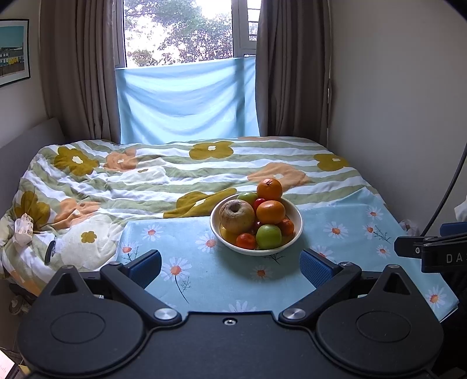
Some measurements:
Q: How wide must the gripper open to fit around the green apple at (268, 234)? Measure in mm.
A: A grasp on the green apple at (268, 234) requires a jaw opening of about 49 mm.
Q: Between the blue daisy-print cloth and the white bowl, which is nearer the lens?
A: In the comparison between the white bowl and the blue daisy-print cloth, the closer to the camera is the blue daisy-print cloth.
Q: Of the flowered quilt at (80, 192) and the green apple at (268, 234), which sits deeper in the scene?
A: Seen from the camera, of the flowered quilt at (80, 192) and the green apple at (268, 234) the further one is the flowered quilt.
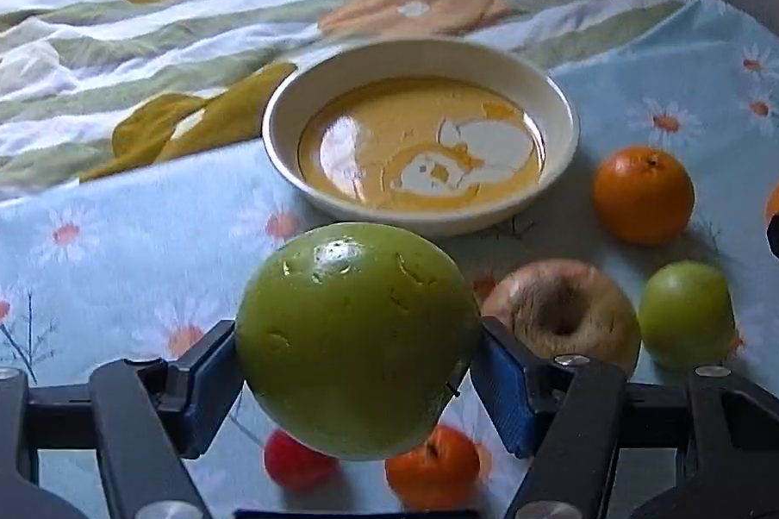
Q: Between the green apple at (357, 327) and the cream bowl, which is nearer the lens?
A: In the comparison between the cream bowl and the green apple at (357, 327), the closer to the camera is the green apple.
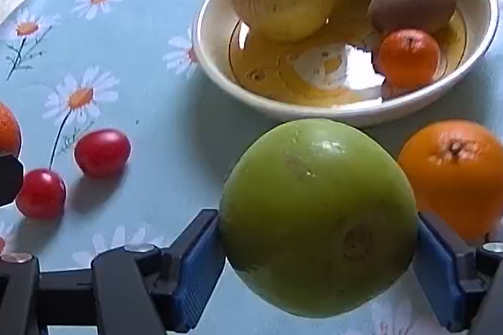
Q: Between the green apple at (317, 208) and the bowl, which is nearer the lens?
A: In the comparison between the bowl and the green apple at (317, 208), the closer to the camera is the green apple.
